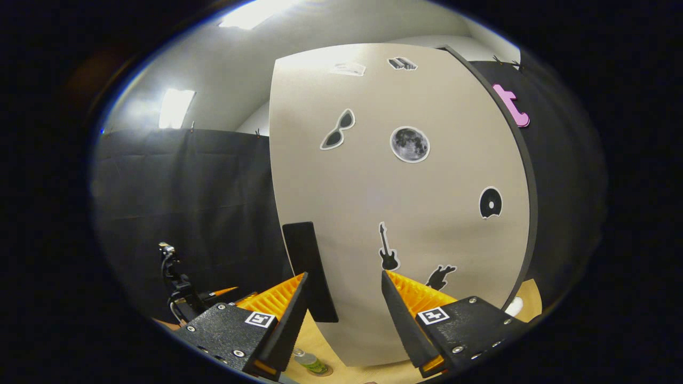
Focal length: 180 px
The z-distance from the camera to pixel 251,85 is 1.58 meters.
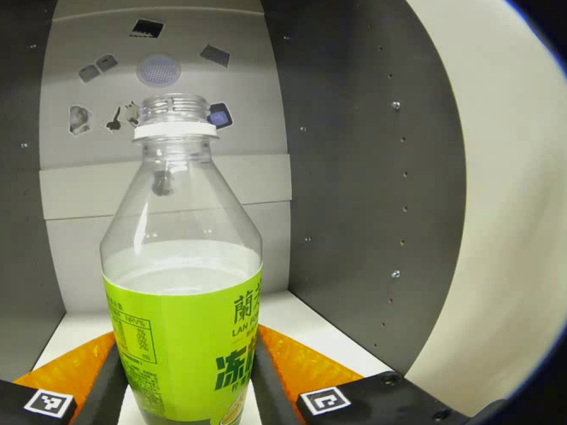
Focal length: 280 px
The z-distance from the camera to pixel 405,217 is 0.22 meters.
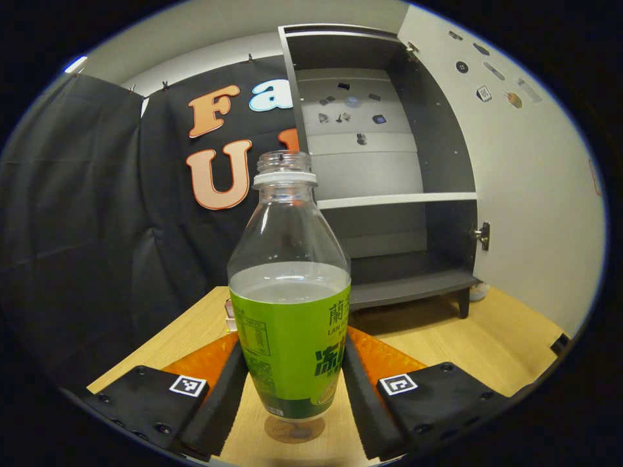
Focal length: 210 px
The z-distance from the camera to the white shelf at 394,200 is 0.32 meters.
